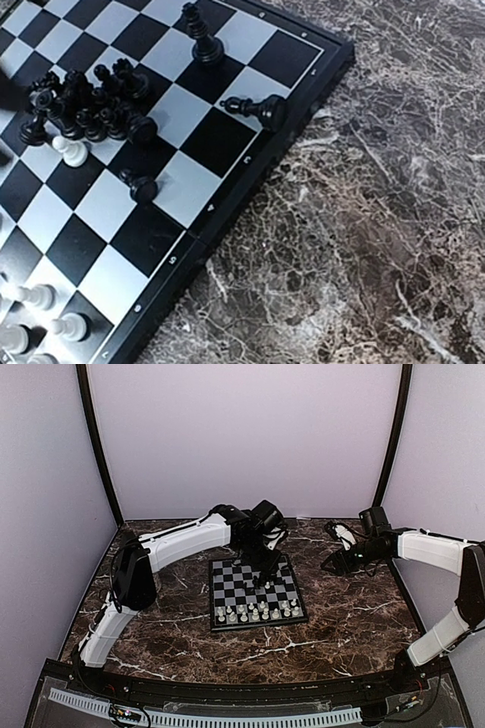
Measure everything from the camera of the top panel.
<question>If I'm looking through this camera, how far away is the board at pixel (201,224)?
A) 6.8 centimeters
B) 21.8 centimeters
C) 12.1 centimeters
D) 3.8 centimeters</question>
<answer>B) 21.8 centimeters</answer>
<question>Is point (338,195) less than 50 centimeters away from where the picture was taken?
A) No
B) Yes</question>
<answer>B) Yes</answer>
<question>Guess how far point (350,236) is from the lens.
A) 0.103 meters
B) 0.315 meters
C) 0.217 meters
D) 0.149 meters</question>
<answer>C) 0.217 meters</answer>
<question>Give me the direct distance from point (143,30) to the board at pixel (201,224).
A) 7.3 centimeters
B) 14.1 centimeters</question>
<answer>B) 14.1 centimeters</answer>
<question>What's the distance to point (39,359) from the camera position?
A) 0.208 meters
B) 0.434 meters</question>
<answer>A) 0.208 meters</answer>
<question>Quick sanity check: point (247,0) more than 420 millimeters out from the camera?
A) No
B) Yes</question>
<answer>A) No</answer>
